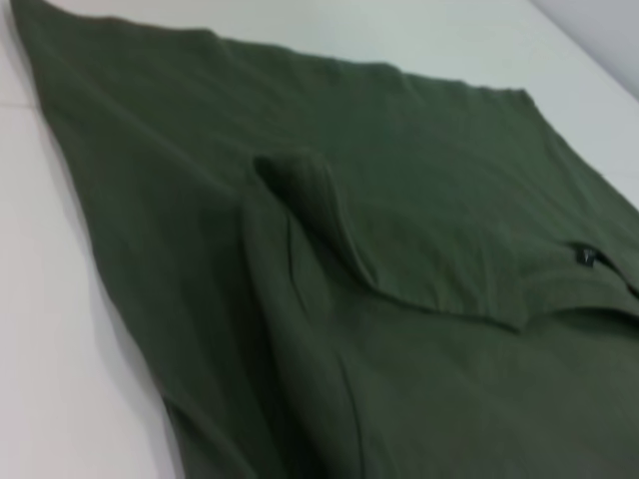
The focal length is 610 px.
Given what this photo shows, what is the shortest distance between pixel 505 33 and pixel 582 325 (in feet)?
1.86

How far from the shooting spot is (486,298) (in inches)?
14.69

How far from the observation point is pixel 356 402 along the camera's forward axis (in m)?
0.27

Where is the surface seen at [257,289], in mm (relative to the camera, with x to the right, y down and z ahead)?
(-27, 22, 292)

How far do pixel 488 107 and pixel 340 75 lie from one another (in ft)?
0.60

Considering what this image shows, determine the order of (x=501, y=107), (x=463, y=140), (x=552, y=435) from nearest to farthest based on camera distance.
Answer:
1. (x=552, y=435)
2. (x=463, y=140)
3. (x=501, y=107)

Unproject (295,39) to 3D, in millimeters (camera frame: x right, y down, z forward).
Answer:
(-15, -175, 523)

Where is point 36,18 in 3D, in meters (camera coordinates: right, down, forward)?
(-0.167, -0.136, 0.371)

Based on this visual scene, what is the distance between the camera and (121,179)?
30.7 cm

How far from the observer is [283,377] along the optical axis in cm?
26.4

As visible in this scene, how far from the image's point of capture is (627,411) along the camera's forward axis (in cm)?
35.4

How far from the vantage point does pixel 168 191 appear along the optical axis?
0.32 metres

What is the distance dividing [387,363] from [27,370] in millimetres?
158

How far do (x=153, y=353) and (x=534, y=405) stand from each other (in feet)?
0.66

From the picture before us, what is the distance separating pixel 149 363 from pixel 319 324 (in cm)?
8.7

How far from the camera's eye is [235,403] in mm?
245

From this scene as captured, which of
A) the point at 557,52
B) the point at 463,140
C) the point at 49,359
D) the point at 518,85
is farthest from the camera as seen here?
the point at 557,52

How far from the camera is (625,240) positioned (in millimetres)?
519

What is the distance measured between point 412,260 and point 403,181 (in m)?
0.09

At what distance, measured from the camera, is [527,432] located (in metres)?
0.30

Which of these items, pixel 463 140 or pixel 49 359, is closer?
pixel 49 359

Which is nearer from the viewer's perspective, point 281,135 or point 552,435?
point 552,435
